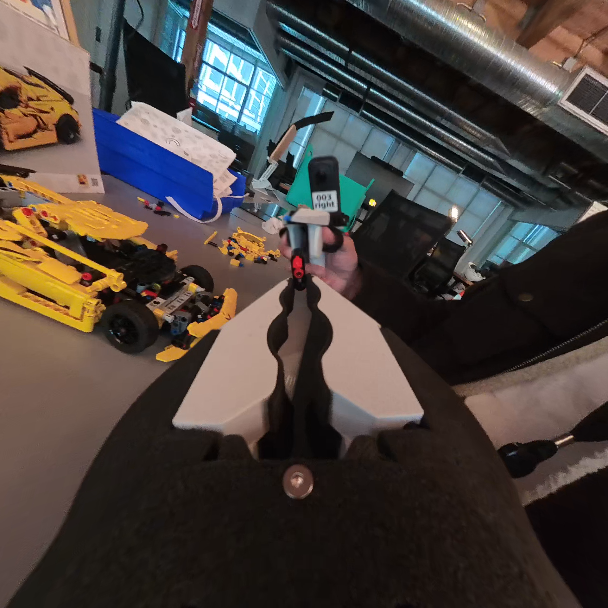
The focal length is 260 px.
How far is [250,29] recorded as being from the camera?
4.333 metres

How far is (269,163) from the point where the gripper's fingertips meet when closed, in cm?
169.5

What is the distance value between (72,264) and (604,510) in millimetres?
430

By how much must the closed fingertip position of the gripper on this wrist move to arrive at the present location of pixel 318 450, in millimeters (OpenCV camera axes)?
(11, 127, 43)

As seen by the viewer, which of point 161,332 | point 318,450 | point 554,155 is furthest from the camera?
point 554,155

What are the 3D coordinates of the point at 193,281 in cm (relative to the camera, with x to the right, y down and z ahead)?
(-12.6, -2.5, 29.2)

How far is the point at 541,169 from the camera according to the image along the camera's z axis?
4.359 metres

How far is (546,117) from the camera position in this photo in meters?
2.936

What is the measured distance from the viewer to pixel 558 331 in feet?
0.905

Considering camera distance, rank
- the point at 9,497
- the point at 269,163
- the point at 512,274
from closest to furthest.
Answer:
the point at 9,497, the point at 512,274, the point at 269,163

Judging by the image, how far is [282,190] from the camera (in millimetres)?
2915

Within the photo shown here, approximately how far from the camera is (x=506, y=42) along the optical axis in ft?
8.423

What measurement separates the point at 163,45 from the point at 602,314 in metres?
6.986

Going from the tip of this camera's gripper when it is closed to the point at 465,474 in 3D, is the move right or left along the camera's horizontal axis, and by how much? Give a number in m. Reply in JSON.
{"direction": "right", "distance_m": 0.035}

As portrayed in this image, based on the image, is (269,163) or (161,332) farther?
(269,163)

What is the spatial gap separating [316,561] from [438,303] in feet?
1.650

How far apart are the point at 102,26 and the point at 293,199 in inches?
186.70

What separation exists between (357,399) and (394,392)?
1.1 centimetres

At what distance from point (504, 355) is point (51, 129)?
0.665 m

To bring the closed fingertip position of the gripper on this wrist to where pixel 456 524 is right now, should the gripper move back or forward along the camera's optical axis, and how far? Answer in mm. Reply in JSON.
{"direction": "back", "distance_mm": 108}

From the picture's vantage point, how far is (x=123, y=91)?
3.901 metres

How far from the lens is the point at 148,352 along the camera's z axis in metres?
0.221

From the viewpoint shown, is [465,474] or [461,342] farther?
[461,342]

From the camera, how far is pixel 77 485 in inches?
5.28

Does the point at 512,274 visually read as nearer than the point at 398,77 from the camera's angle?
Yes

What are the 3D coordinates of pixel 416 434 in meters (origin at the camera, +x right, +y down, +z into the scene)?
(0.027, 0.032, 0.062)

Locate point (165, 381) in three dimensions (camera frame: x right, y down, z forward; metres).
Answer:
(-0.040, 0.023, 0.075)
